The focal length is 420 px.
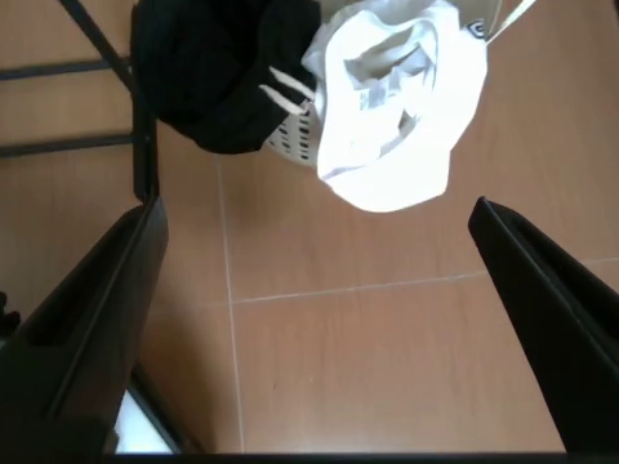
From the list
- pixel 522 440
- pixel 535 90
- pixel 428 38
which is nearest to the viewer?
pixel 428 38

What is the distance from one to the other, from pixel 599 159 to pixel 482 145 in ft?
0.723

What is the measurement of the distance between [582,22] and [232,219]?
0.821 m

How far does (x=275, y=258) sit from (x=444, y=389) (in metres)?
0.363

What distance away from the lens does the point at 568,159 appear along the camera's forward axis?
0.810 metres

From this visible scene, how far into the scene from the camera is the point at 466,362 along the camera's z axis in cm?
72.2

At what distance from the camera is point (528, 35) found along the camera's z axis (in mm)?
867

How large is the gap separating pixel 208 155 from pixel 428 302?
0.485 metres

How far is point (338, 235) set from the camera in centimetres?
76.3

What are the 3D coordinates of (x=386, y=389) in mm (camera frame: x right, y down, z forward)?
(129, 266, 708)

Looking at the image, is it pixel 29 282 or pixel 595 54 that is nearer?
pixel 29 282

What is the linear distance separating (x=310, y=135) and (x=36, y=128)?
1.898ft

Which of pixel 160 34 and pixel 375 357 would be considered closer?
pixel 160 34

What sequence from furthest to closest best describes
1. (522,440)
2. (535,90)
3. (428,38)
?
1. (535,90)
2. (522,440)
3. (428,38)

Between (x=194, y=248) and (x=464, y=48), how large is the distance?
0.533 meters

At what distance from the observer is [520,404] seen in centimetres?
70.9

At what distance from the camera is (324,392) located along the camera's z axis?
0.704m

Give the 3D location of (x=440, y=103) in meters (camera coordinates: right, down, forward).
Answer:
(0.135, -0.132, 0.436)

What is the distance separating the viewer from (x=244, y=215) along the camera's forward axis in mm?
765

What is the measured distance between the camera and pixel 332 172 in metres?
0.476

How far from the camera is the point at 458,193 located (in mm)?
786

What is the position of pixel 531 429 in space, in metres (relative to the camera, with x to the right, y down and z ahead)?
(0.367, 0.327, 0.701)

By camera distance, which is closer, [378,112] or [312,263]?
[378,112]
